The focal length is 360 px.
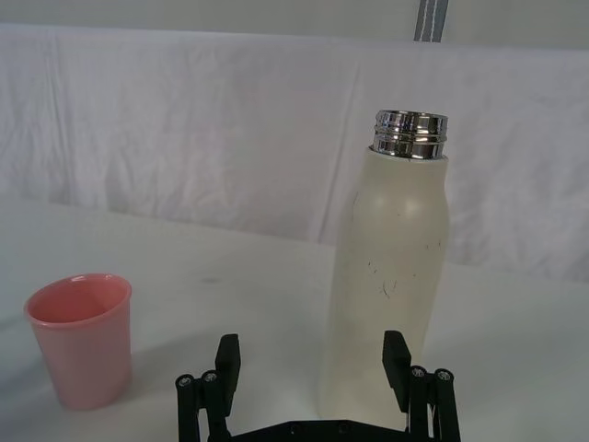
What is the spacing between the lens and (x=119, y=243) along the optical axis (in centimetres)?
53.5

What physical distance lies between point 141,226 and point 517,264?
62.0cm

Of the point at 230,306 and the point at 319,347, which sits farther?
the point at 230,306

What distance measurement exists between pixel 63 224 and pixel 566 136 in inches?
30.81

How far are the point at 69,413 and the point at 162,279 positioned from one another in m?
0.198

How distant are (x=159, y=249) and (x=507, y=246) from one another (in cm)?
54.3

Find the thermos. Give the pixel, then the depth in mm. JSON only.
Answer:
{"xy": [388, 281], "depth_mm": 205}

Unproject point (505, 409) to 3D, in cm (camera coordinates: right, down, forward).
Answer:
(17.1, 15.0, 29.5)

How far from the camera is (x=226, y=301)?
16.34 inches

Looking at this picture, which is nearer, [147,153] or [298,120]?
[298,120]

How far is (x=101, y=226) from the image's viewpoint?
590mm

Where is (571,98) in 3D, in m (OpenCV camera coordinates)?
(0.382, -0.179, 0.500)

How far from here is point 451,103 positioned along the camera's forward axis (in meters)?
0.531

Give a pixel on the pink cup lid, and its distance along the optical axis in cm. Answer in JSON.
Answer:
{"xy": [82, 336], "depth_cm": 23.8}

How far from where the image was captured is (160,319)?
1.230 ft

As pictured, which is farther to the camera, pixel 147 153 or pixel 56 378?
pixel 147 153

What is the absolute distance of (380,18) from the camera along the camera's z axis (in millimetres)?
718

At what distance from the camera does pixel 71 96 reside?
65.8 cm

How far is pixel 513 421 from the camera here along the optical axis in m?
0.284
